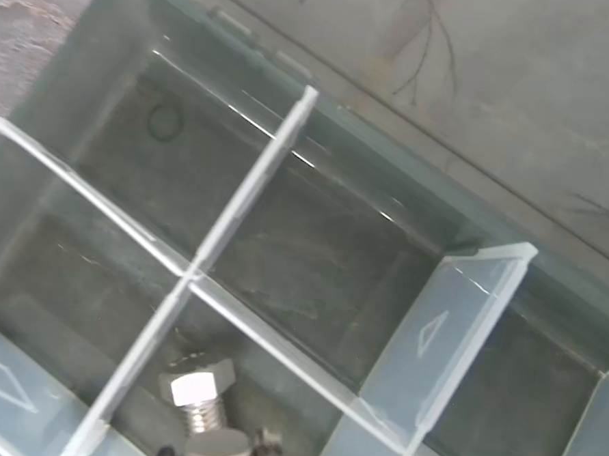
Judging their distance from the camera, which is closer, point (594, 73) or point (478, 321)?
point (478, 321)

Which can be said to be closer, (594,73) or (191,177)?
(191,177)

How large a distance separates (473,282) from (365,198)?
4.9cm

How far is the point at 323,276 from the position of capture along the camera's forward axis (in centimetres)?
18.4

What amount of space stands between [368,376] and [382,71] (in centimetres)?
11.3

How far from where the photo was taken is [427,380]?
14.3 centimetres

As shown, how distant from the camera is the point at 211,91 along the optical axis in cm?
18.2

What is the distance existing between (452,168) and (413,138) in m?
0.019

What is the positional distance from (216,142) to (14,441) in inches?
4.71

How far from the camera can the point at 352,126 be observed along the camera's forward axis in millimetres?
149

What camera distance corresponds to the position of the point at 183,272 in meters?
0.128

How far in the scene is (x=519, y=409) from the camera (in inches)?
7.56

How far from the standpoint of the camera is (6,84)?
0.177 metres

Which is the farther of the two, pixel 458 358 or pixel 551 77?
pixel 551 77

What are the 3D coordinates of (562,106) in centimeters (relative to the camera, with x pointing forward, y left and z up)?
(21.0, -10.0, 4.6)

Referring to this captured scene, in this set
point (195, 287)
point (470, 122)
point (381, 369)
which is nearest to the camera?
point (195, 287)

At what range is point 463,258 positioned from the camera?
6.88 inches

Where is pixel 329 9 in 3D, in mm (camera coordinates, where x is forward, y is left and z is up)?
(199, -9, 86)

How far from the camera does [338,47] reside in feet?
0.648

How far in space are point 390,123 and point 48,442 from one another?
0.164 m

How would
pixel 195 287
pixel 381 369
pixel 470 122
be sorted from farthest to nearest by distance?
pixel 470 122
pixel 381 369
pixel 195 287

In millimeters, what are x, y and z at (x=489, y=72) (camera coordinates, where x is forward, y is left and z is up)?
(207, -72, 59)

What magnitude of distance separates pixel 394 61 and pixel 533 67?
0.056 m
